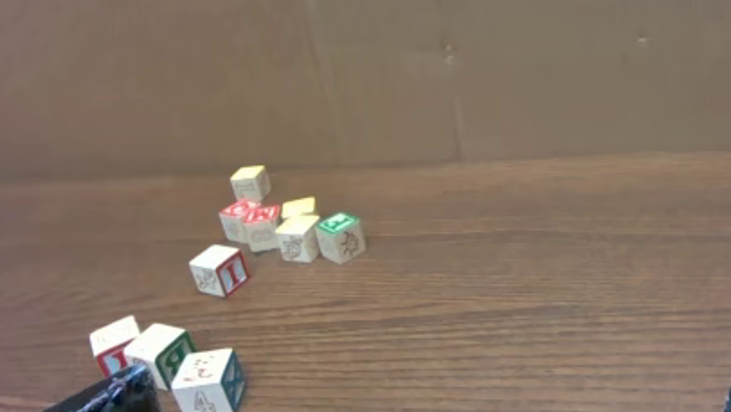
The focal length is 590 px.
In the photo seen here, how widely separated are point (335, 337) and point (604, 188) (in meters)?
0.28

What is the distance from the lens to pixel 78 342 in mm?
487

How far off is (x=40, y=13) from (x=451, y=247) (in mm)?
619

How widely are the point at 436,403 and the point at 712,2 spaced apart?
424mm

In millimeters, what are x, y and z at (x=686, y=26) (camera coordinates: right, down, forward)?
(296, -166, 498)

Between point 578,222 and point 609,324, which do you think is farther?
point 578,222

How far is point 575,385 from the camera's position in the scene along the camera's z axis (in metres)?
0.33

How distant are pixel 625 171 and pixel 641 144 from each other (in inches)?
1.80

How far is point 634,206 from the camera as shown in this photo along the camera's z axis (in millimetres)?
482

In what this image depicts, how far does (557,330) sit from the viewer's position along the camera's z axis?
0.37m

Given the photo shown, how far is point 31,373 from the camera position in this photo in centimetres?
46.4

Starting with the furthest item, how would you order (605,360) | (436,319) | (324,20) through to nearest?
(324,20), (436,319), (605,360)

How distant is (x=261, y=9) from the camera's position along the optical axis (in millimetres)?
649

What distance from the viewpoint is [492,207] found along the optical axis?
21.16 inches

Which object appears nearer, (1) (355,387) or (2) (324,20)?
(1) (355,387)

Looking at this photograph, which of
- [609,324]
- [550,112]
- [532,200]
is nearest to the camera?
[609,324]

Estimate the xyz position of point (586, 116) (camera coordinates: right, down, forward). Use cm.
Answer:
(22.6, -9.2, 57.2)

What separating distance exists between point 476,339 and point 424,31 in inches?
13.38

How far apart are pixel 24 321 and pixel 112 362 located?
17.1 cm

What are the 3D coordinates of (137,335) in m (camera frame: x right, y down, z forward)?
(-0.153, 0.088, 0.423)

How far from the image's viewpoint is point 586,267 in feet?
1.39

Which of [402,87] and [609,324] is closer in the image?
[609,324]

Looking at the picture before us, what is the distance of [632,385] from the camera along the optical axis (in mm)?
317
